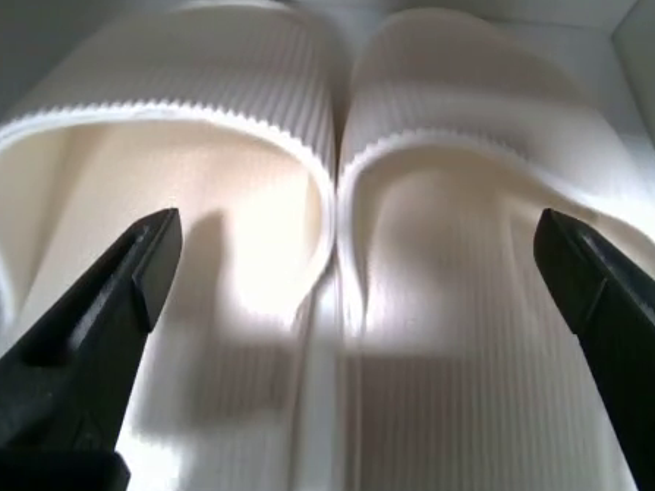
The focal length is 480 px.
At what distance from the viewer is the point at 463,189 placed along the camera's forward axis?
161mm

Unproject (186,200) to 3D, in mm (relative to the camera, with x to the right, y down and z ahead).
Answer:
(-47, -15, 159)

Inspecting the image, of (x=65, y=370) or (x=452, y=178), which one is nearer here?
(x=65, y=370)

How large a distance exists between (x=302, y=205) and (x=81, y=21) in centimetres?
14.1

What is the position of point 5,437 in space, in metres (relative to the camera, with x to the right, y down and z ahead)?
(-0.045, 0.027, 0.065)

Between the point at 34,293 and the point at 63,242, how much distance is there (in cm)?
1.8

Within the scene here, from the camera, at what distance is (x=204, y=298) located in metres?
0.144

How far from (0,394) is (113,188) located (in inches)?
4.01

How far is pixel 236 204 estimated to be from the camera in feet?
0.525

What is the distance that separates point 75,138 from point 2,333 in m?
0.067

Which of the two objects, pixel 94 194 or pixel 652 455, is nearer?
pixel 652 455

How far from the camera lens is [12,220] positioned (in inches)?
5.48

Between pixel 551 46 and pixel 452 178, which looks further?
pixel 551 46

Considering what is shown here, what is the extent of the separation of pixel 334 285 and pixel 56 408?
9.0 cm

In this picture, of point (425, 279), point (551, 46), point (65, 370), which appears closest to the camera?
point (65, 370)

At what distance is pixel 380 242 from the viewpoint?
15.3 centimetres

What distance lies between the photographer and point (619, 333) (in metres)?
0.091

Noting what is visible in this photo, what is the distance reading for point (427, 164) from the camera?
0.536 ft

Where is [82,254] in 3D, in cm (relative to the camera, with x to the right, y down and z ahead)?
(-7.7, 0.3, 15.0)

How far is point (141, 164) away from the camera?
6.50 inches

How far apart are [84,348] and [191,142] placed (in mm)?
105

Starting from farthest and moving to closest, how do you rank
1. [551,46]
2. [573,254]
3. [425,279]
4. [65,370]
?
[551,46] → [425,279] → [573,254] → [65,370]

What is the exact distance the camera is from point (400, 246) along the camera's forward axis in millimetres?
152
